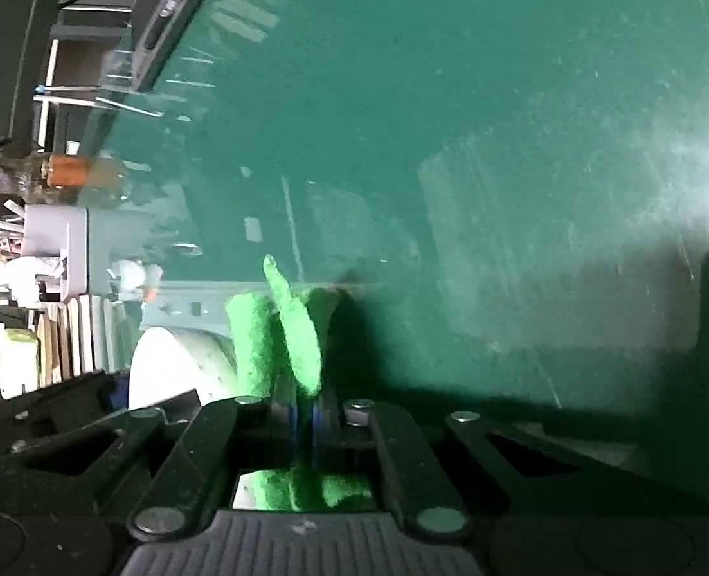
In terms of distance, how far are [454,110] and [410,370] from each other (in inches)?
3.52

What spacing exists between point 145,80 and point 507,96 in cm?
37.1

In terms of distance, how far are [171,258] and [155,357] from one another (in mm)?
145

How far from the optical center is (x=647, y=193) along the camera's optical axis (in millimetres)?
104

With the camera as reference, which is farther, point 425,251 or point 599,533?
point 425,251

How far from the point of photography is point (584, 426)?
0.383 feet

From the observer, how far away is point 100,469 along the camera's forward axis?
0.06 meters

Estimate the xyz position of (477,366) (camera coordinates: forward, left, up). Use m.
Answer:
(0.144, -0.038, -0.024)

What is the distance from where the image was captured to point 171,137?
345 mm

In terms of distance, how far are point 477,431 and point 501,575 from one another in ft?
0.14

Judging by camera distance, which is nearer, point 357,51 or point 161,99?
point 357,51

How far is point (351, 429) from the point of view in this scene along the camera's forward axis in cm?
10.0

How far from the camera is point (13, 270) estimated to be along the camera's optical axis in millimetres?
605

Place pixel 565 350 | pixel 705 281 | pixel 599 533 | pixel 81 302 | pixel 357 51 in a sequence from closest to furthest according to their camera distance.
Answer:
pixel 599 533
pixel 705 281
pixel 565 350
pixel 357 51
pixel 81 302

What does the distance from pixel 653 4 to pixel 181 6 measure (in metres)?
0.34

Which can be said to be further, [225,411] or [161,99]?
[161,99]

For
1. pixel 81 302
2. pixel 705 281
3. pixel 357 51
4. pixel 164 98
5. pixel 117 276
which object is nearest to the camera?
pixel 705 281

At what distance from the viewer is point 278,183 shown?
0.745 feet

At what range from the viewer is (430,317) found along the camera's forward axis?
6.25 inches

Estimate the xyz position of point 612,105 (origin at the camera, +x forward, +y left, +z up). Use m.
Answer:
(0.108, -0.071, 0.047)

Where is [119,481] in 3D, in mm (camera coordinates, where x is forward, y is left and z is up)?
(62, 35, -30)

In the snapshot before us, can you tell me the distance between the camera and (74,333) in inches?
22.20

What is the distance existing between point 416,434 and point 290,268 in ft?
0.47
